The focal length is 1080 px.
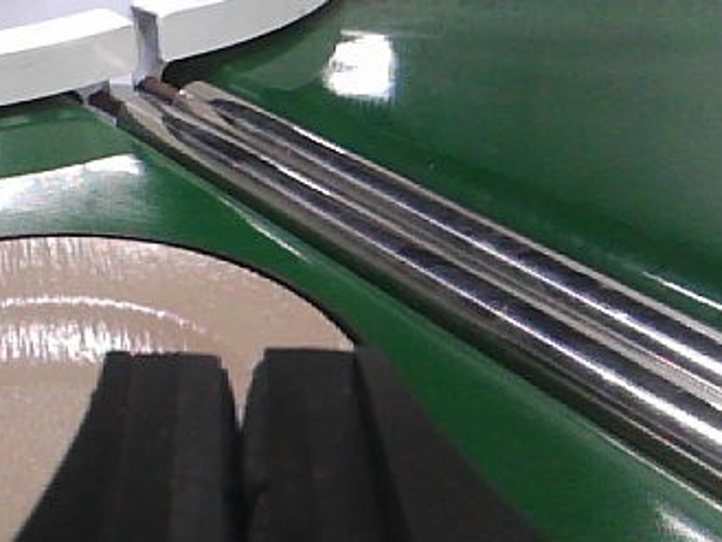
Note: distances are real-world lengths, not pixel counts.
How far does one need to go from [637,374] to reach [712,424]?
0.103 ft

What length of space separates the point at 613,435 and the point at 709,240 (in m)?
0.148

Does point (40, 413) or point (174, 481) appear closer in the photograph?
point (174, 481)

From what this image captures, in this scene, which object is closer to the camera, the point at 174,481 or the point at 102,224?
the point at 174,481

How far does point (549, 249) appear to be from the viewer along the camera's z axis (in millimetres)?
480

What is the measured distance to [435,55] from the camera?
2.275 ft

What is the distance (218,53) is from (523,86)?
0.195 m

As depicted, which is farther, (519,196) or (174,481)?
(519,196)

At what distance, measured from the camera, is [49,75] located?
59.4 cm

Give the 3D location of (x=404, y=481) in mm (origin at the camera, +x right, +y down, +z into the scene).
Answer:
(3, 17, 94)

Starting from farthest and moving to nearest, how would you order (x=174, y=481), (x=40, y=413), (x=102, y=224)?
(x=102, y=224)
(x=40, y=413)
(x=174, y=481)

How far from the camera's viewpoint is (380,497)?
0.312 ft

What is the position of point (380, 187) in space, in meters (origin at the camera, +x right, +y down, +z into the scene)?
(0.010, -0.040, 0.530)

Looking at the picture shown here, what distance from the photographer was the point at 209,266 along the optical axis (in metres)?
0.362

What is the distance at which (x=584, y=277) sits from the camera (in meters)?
0.460

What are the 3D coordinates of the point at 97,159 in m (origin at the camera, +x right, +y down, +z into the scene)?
(-0.136, -0.057, 0.546)

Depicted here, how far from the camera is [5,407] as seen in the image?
0.335 metres

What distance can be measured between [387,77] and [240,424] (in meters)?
0.568

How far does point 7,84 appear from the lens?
582 mm

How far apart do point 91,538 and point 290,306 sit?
263 mm

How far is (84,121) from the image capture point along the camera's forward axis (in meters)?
0.589

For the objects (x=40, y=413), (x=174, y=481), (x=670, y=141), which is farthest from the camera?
(x=670, y=141)

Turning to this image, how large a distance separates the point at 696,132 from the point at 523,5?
9.21 inches
